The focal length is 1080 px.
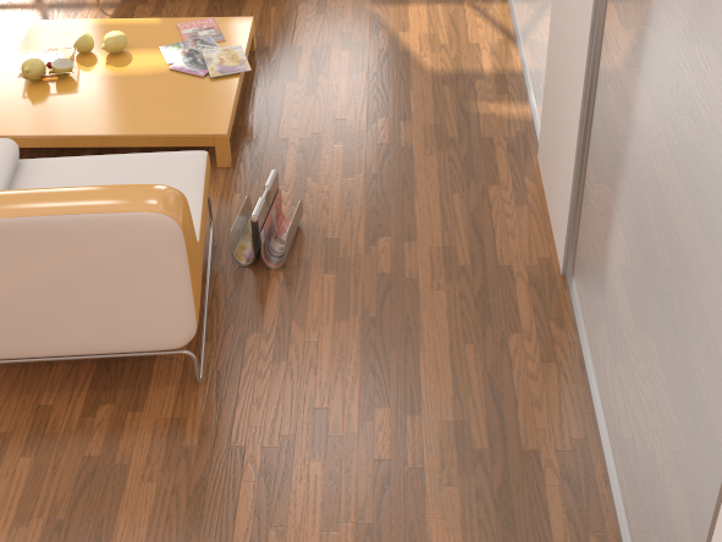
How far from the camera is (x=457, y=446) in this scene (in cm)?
300

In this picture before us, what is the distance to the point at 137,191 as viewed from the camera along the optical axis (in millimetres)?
2817

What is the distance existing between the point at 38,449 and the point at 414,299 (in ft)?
4.05

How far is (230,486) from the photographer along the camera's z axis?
114 inches

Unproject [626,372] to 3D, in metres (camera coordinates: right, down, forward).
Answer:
(0.65, 0.25, 2.70)

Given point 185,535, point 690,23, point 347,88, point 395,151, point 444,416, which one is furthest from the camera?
point 347,88

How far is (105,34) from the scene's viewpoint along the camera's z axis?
4663 mm

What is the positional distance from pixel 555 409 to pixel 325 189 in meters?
1.30

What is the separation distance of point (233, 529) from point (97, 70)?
2.33m

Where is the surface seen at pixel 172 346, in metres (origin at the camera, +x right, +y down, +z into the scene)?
(-0.53, 0.21, 3.05)

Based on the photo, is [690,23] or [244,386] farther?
[244,386]

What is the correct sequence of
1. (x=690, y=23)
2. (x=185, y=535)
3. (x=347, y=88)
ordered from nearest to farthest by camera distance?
(x=690, y=23) < (x=185, y=535) < (x=347, y=88)

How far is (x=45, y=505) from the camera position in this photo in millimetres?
2850

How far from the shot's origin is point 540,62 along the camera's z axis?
4134 mm

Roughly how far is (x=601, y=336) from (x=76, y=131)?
2.14 meters

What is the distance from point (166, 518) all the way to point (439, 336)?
101 cm

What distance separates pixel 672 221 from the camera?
224 centimetres

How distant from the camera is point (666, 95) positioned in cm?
227

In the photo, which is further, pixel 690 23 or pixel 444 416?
pixel 444 416

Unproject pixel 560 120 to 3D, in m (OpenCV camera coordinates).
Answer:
(0.65, -0.49, 3.55)

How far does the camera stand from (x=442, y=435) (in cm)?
303

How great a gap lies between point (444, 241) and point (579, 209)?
1.82 ft

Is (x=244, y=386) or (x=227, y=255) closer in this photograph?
(x=244, y=386)
